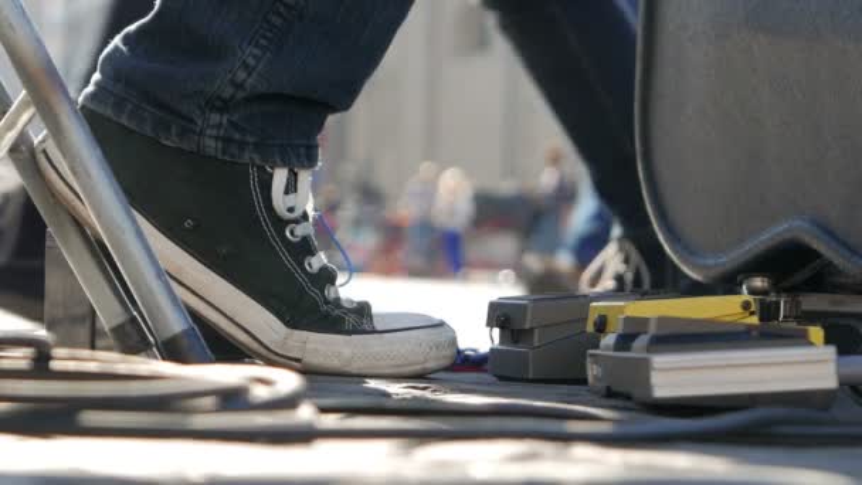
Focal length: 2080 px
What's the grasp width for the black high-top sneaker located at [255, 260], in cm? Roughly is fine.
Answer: I'd put it at 11 cm.
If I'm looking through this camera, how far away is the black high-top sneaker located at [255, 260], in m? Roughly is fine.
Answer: About 1.25 m from the camera.
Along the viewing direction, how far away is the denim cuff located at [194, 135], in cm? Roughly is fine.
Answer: Estimated at 123 cm.
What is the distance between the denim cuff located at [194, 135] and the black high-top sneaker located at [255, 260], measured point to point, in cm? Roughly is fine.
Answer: About 9 cm apart.
